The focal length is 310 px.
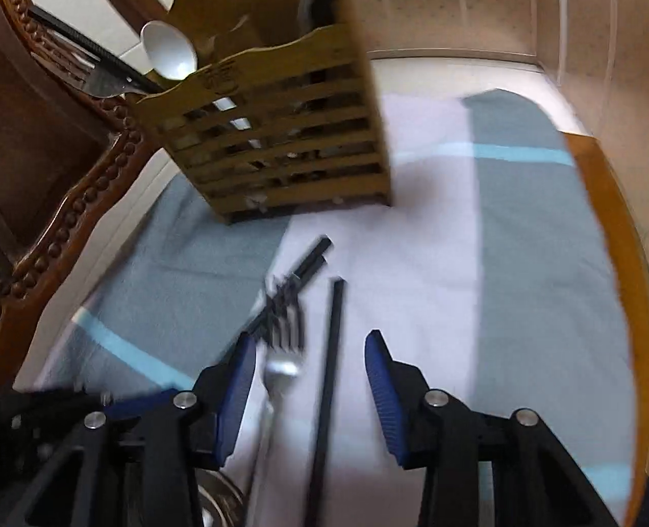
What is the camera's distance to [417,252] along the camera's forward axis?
0.181 meters

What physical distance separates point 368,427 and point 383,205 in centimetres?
14.3

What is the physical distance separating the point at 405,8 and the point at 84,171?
164.2 centimetres

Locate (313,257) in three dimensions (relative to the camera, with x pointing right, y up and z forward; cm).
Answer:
(-0.7, 0.4, 20.5)

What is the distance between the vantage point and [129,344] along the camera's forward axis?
205mm

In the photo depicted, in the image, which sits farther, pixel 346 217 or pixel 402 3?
pixel 402 3

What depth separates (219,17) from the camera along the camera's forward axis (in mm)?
154

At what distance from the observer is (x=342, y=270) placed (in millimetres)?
193

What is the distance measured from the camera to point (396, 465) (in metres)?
0.117

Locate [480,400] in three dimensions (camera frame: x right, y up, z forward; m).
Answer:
(0.071, -0.062, 0.121)

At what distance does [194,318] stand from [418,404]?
17.4 cm

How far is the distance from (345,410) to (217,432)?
87mm

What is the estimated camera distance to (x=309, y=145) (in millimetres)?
176

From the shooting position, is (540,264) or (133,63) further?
(133,63)

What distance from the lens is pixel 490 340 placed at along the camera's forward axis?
0.136 metres

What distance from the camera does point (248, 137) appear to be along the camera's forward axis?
0.570ft

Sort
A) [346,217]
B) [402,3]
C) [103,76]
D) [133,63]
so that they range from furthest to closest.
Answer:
[402,3] → [133,63] → [346,217] → [103,76]

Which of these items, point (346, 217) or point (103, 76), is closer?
point (103, 76)

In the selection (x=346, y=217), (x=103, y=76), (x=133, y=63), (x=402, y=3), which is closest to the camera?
(x=103, y=76)

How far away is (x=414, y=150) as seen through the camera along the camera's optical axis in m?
0.234

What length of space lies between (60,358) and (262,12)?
0.287m

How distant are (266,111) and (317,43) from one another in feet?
0.173

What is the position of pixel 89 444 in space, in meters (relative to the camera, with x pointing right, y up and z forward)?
(-0.056, -0.044, 0.050)
